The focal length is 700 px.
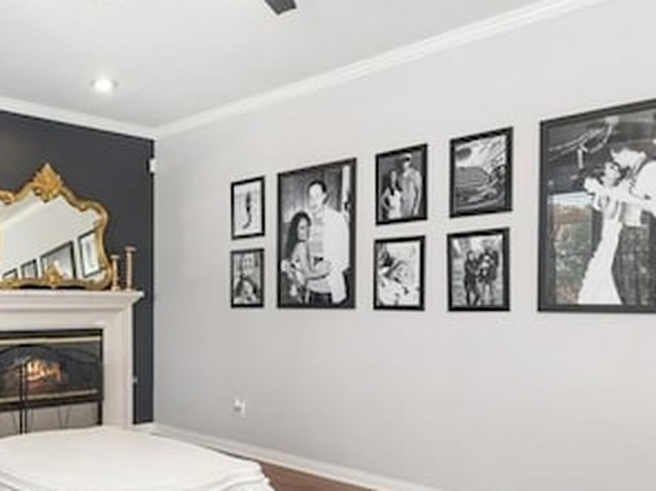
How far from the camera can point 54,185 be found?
5.24m

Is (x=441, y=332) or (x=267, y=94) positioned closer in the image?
(x=441, y=332)

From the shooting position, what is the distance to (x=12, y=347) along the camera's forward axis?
15.9 feet

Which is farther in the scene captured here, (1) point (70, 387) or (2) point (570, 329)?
(1) point (70, 387)

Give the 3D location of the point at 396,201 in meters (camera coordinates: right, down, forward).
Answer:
(0.39, -0.26, 4.49)

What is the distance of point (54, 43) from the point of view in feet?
13.2

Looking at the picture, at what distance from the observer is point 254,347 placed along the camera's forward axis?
521cm

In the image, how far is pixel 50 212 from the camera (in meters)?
5.23

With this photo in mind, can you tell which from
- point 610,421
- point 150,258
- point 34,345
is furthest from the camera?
point 150,258

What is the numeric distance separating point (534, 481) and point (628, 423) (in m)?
0.56

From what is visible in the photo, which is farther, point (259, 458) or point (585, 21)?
point (259, 458)

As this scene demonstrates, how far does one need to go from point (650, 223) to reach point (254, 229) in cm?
257

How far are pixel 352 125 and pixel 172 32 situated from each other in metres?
1.35

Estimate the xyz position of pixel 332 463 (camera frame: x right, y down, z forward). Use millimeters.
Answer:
(24, 1453, 4652)

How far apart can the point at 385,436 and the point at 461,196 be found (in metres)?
1.50

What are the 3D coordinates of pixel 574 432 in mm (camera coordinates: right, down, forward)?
(1194, 945, 3750)

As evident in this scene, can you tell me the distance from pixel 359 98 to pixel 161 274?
2.35 m

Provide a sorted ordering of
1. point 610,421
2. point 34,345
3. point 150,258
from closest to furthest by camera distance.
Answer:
point 610,421 → point 34,345 → point 150,258

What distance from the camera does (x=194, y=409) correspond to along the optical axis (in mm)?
5624

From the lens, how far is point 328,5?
3.82 m

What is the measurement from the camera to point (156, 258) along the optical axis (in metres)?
6.04

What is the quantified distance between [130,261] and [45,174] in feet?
3.32

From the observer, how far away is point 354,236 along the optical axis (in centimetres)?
469
